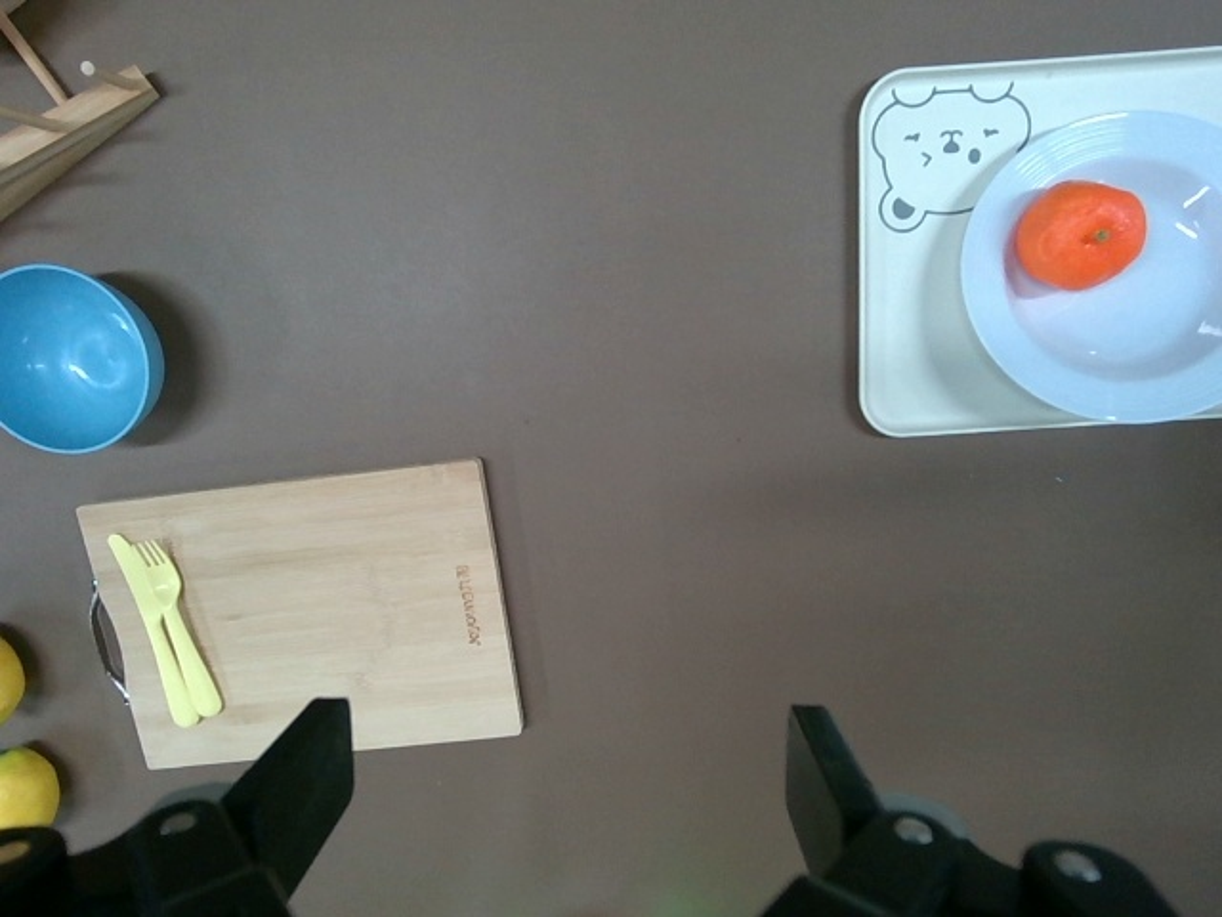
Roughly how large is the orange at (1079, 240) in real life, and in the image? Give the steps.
True size ≈ 7.5 cm
Edges: (1079, 180), (1079, 289)
Size in pixels = 289 - 180 = 109 px
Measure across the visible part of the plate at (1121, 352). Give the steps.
True size ≈ 21.8 cm
Edges: (1091, 119), (1091, 417)
Size in pixels = 417 - 119 = 298 px
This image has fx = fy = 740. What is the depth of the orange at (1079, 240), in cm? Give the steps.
Distance = focal length × true size / size in pixels = 740 × 7.5 / 109 = 50.9 cm
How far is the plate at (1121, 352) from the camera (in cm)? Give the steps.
Distance = focal length × true size / size in pixels = 740 × 21.8 / 298 = 54.1 cm
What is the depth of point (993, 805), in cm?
64.6
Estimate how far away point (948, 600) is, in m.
0.609
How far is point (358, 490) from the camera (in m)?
0.582
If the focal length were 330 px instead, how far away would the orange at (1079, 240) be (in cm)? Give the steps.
Distance = focal length × true size / size in pixels = 330 × 7.5 / 109 = 22.7 cm
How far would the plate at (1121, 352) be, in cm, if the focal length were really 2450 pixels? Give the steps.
Distance = focal length × true size / size in pixels = 2450 × 21.8 / 298 = 179.2 cm
